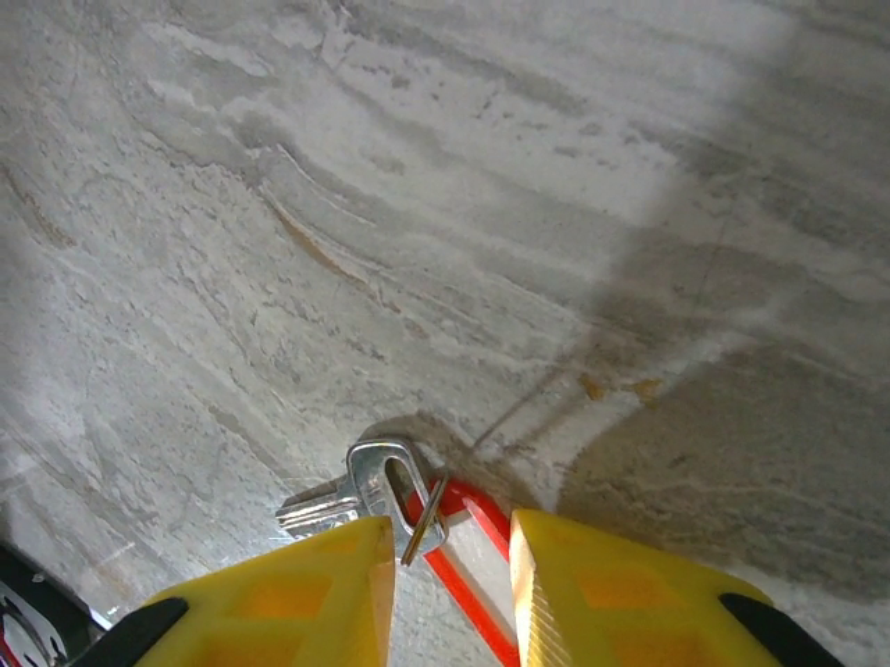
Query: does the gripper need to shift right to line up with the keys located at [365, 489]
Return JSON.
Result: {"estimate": false}
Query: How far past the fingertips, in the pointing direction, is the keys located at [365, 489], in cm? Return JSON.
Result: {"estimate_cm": 1.9}
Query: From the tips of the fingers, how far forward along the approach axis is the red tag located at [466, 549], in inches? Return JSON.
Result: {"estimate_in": 0.3}
